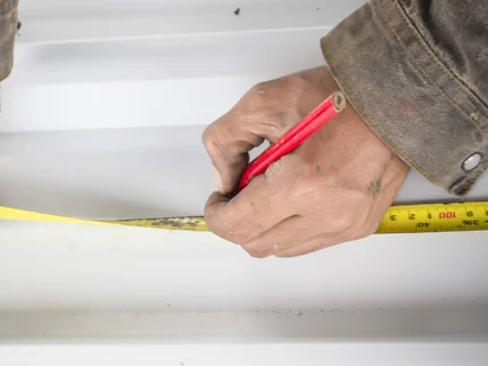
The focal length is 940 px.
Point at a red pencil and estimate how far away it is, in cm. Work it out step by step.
Location: (294, 136)
Edges: (238, 187), (344, 96)
Span in pixels = √((344 − 238)² + (187 − 96)²) = 140 px
Actual span ≈ 7.2 cm
Distance from the camera = focal length × actual span ÷ span in pixels = 940 × 7.2 ÷ 140 = 48.3 cm
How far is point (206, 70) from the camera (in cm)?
63.1
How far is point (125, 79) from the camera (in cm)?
63.5
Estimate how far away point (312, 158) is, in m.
0.486
